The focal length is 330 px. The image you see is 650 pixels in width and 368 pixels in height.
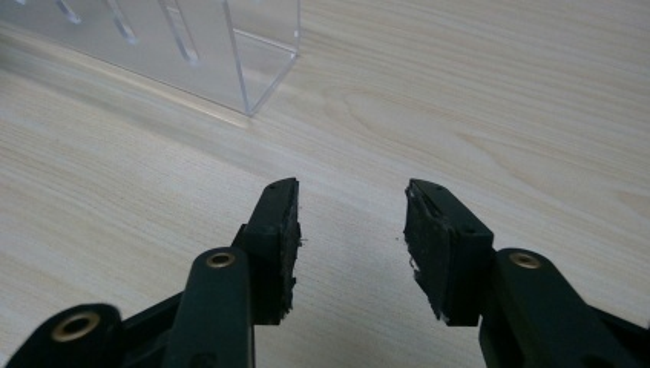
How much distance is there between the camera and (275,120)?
0.625 feet

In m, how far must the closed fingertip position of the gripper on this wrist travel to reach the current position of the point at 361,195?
0.056

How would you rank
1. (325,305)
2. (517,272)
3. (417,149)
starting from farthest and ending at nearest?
(417,149) > (325,305) > (517,272)

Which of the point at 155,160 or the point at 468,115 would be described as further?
the point at 468,115

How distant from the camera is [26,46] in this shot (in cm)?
21.1

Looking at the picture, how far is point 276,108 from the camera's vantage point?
19.5 centimetres

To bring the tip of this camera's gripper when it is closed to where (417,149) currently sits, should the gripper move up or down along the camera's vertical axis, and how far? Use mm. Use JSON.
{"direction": "up", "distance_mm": 26}

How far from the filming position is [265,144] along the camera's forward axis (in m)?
0.181

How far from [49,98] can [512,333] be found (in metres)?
0.244

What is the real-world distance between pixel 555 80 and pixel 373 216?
17.0cm

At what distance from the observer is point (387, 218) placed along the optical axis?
0.162m

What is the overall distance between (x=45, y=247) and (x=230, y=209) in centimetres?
8.0

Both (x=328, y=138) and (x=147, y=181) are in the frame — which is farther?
(x=328, y=138)

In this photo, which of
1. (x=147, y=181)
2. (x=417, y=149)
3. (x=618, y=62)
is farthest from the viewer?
(x=618, y=62)

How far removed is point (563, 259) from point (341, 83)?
152mm

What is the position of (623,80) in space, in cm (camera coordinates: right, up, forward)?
(20.6, 7.1, 22.8)

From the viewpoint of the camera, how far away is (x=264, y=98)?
0.651 ft

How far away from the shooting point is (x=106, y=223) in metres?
0.152

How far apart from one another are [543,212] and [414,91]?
3.94 inches

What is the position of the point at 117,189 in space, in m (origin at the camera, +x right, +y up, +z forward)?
(-0.101, -0.003, 0.162)

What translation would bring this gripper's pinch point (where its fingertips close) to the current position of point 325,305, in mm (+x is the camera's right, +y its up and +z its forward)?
(-8, -45, 27)

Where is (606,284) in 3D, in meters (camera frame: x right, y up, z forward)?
(0.129, -0.046, 0.151)

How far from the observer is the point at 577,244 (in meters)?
0.161

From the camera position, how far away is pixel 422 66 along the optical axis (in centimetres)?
22.3

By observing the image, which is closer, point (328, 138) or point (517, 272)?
point (517, 272)

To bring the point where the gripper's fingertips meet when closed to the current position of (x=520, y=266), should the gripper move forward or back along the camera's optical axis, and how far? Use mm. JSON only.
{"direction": "back", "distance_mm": 46}

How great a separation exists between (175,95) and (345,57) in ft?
0.363
